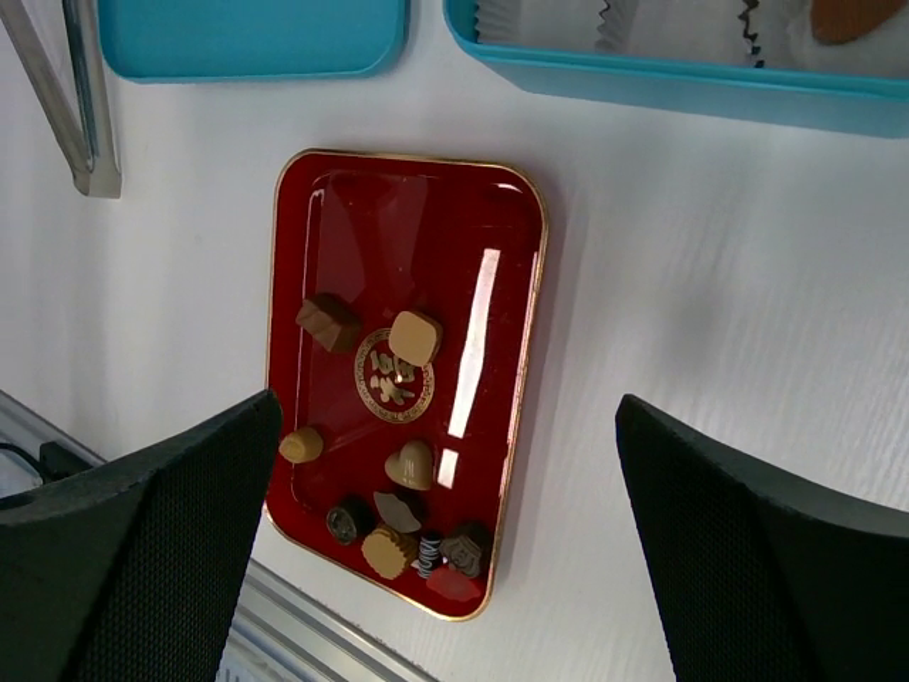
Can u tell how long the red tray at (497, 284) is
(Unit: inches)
9 in
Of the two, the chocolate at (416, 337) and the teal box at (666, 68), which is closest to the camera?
the teal box
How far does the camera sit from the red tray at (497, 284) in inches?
11 in
